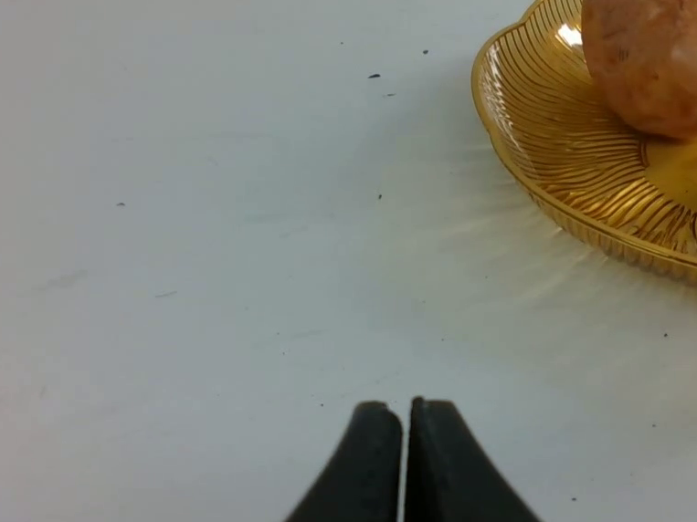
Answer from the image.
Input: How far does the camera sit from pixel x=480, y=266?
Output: About 31.9 cm
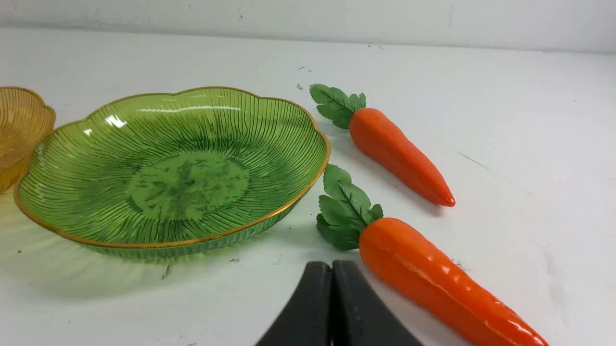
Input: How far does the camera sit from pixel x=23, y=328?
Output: About 27.2 cm
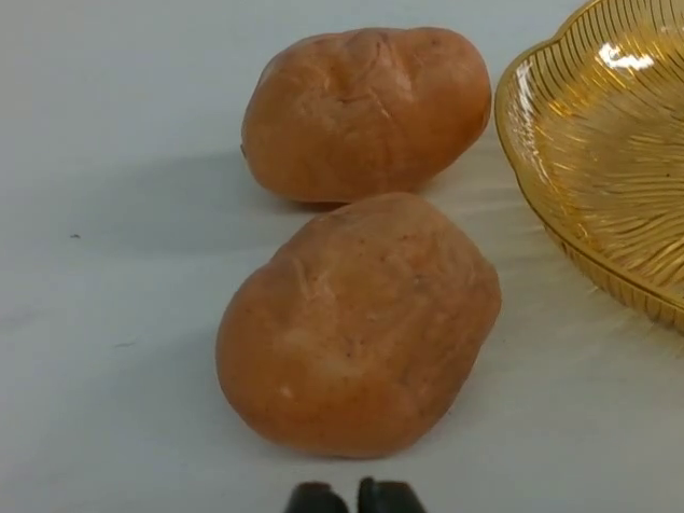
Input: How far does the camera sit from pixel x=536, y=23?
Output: About 49.0 cm
